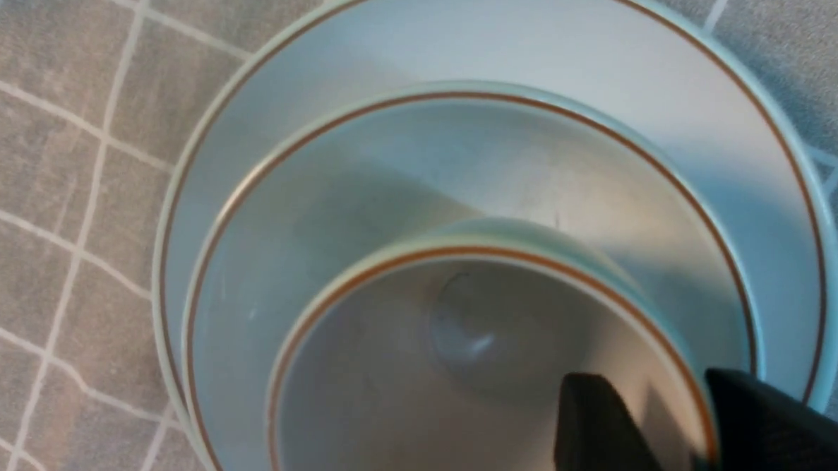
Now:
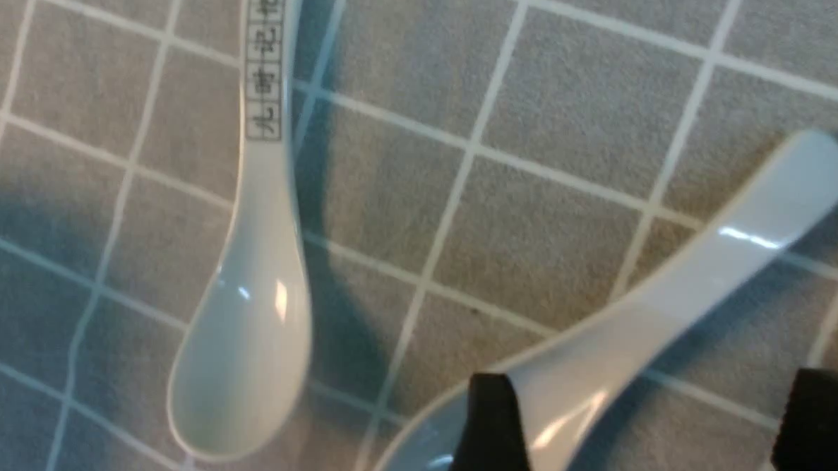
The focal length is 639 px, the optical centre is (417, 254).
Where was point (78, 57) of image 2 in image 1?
out of view
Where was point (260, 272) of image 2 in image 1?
out of view
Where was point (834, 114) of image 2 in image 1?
out of view
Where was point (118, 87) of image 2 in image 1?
out of view
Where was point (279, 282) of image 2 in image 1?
out of view
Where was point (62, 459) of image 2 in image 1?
out of view
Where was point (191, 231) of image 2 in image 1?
out of view
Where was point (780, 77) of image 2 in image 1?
out of view
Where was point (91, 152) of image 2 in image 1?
out of view
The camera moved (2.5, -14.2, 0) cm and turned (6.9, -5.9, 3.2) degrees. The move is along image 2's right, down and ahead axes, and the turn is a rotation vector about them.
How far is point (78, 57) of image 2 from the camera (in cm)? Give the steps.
In image 1: out of view, so can't triangulate
Estimated depth ≈ 18.2 cm
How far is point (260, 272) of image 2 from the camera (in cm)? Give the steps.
In image 1: out of view, so can't triangulate
Estimated depth ≈ 16.7 cm
